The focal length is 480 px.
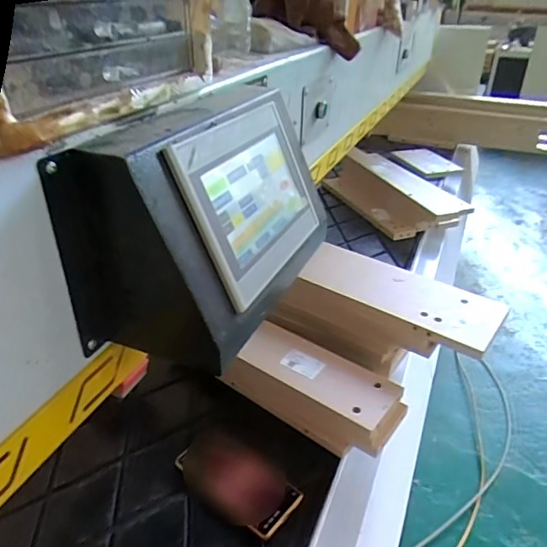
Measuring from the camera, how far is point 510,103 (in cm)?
191.1

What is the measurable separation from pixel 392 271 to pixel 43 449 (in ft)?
2.047

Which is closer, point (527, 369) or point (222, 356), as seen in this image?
point (222, 356)

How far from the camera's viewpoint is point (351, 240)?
1.247m

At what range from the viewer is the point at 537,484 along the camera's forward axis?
161.4 cm

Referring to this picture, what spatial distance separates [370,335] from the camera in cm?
78.5

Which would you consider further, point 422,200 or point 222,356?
point 422,200

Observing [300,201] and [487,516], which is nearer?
[300,201]

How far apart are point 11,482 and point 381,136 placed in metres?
1.982

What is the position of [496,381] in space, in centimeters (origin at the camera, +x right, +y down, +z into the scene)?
(92.3, 44.8, 201.0)

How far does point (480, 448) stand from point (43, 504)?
1496mm

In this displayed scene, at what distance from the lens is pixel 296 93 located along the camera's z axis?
737 millimetres

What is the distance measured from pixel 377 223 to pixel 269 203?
86.4cm

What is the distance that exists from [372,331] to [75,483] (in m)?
0.480

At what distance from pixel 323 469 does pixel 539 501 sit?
50.61 inches

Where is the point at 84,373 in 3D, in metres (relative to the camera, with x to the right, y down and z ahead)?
(-0.167, 0.088, 0.430)

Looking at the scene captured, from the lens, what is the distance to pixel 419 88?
2.183 m

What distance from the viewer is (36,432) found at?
0.389 meters

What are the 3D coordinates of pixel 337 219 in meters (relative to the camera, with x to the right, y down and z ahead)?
(0.174, -0.149, 1.328)

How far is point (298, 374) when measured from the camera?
2.331ft

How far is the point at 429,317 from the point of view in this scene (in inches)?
29.14

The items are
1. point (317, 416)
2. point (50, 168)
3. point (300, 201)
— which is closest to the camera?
point (50, 168)

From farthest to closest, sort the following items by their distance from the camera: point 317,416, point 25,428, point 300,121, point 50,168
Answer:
point 300,121 > point 317,416 > point 25,428 > point 50,168
